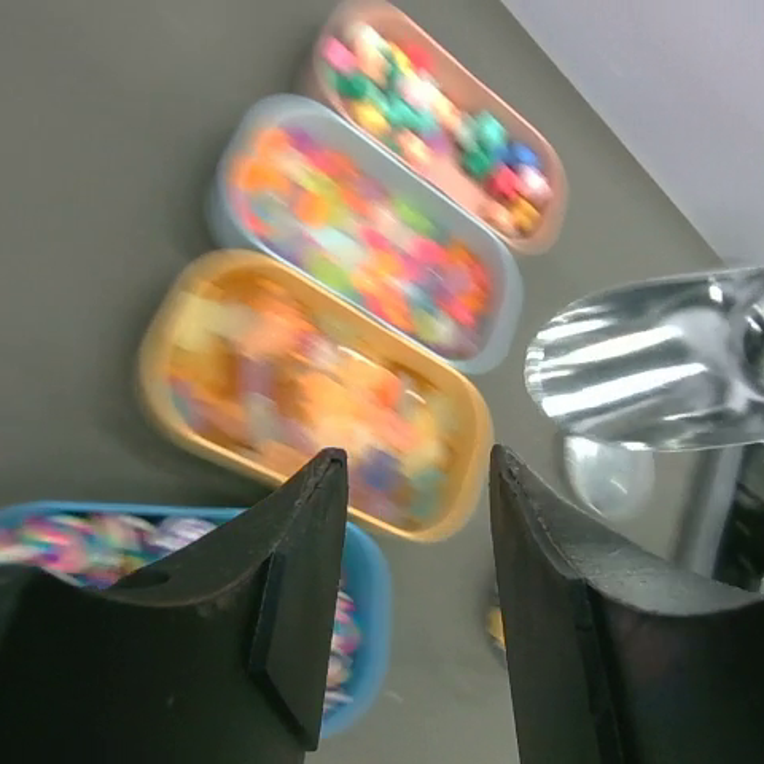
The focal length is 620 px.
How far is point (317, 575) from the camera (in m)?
0.110
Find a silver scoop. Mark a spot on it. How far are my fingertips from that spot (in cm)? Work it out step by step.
Where the fingertips would meet: at (416, 463), depth ≈ 14.9 cm
Silver scoop: at (739, 357), depth ≈ 20.7 cm
Forward = object depth - fingertip depth = 20.7 - 14.9 = 5.8 cm
Right of the fingertips ≈ 10.9 cm
Down from the fingertips ≈ -2.8 cm
Total distance = sqrt(forward^2 + right^2 + down^2) = sqrt(5.8^2 + 10.9^2 + (-2.8)^2) = 12.7 cm
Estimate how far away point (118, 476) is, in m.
0.299
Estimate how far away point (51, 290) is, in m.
0.297
